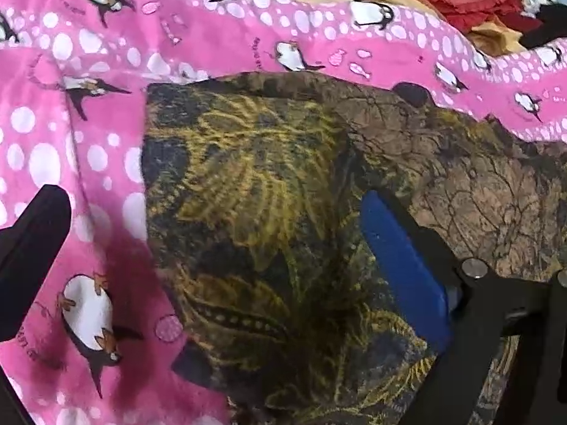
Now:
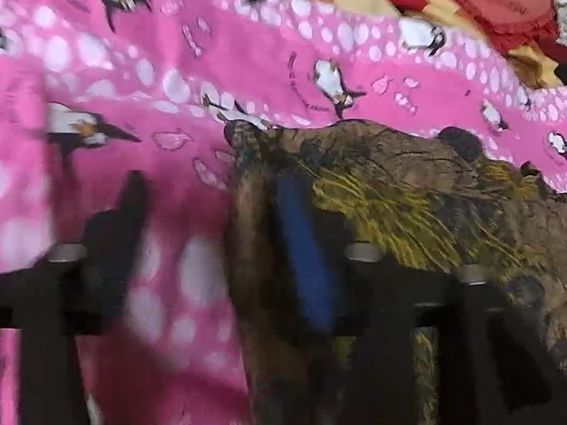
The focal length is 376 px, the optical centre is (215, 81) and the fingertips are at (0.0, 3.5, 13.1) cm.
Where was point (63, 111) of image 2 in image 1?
[72, 79]
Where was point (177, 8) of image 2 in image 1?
[155, 7]
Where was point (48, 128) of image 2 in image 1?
[62, 85]
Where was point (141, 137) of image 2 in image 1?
[132, 91]
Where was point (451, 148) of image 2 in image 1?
[396, 95]
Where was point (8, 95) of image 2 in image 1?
[30, 67]
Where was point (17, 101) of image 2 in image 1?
[37, 70]
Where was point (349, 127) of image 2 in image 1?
[298, 74]
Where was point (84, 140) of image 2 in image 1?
[89, 92]
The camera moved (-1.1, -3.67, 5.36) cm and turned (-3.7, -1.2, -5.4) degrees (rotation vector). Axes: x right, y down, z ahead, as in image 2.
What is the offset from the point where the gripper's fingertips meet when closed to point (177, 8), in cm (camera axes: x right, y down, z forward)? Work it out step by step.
In image 1: (155, 7)
Lens distortion: small
Corrected for the turn = (155, 7) rotated by (3.7, 1.2, 5.4) degrees = (171, -23)
Disparity in y = -23 - 8 = -31 px
Pixels from centre = -23 - 81 = -104 px
Depth = (focal length * move down - pixels from centre * move ahead) / disparity = (376 * (-3.67) - (-104) * 5.36) / (-31) = (-1379.92 - (-557.44)) / (-31) = -822.48 / (-31) = 26.5 cm
Right of the camera = (x - centre x) * depth / focal length = (177 - 215) * 26.5 / 376 = -2.7 cm
Down from the camera = (y - centre y) * depth / focal length = (8 - 81) * 26.5 / 376 = -5.1 cm
Offset = (right, down, depth) - fingertips = (-2.7, -5.1, 26.5) - (0.0, 3.5, 13.1) = (-2.7, -8.6, 13.4) cm
If I closed now, would that point be between the fingertips? no
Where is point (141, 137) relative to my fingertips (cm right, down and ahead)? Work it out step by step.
In image 1: (132, 91)
Lens distortion: small
Corrected for the turn = (132, 91) rotated by (3.7, 1.2, 5.4) degrees = (141, 59)
Disparity in y = 59 - 137 = -78 px
Pixels from centre = 59 - 81 = -22 px
Depth = (focal length * move down - pixels from centre * move ahead) / disparity = (376 * (-3.67) - (-22) * 5.36) / (-78) = (-1379.92 - (-117.92)) / (-78) = -1262 / (-78) = 16.2 cm
Right of the camera = (x - centre x) * depth / focal length = (141 - 215) * 16.2 / 376 = -3.2 cm
Down from the camera = (y - centre y) * depth / focal length = (137 - 81) * 16.2 / 376 = 2.4 cm
Offset = (right, down, depth) - fingertips = (-3.2, 2.4, 16.2) - (0.0, 3.5, 13.1) = (-3.2, -1.1, 3.1) cm
If I closed now, would that point be between the fingertips? no
